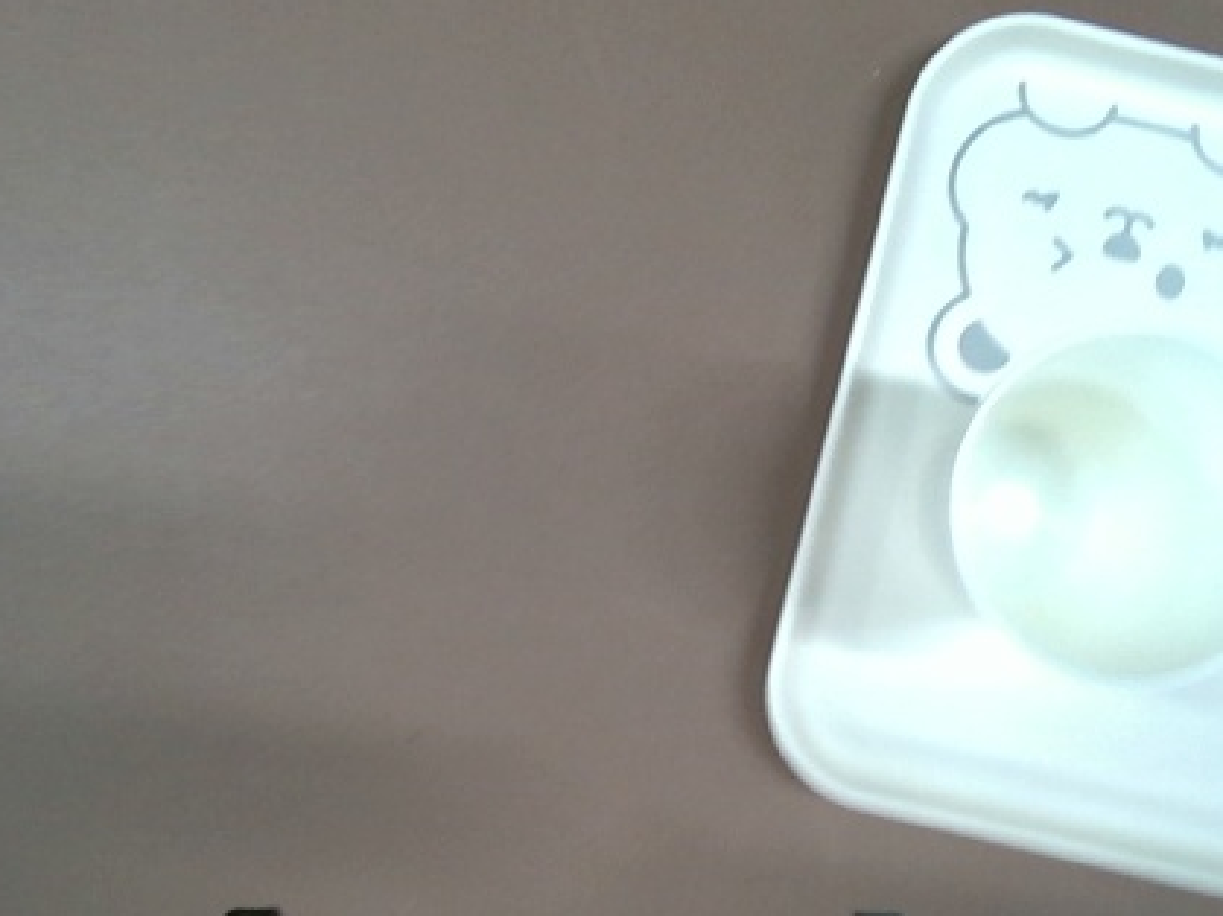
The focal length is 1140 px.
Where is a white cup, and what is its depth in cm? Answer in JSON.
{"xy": [1131, 476], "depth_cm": 31.4}
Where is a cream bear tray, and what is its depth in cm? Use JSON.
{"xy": [1090, 182], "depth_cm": 31.4}
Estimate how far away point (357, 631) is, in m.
0.32
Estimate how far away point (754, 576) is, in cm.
32.1
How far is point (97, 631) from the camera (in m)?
0.32
